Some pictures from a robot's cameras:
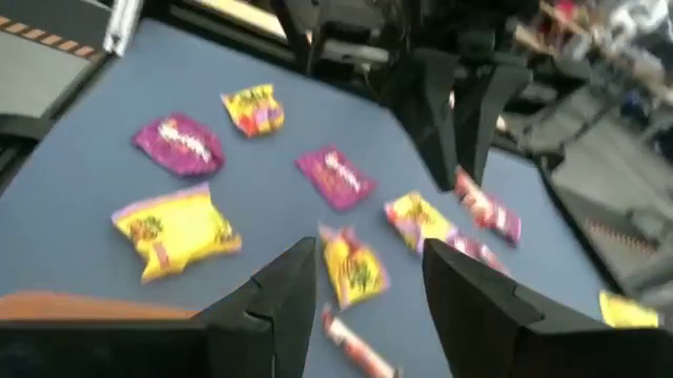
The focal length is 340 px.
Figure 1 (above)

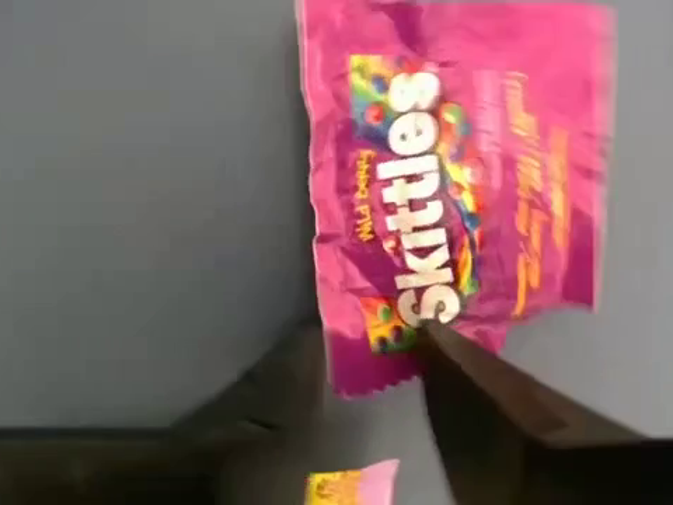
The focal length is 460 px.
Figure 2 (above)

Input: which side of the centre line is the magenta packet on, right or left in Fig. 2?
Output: right
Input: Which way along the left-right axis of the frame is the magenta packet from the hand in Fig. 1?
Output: left
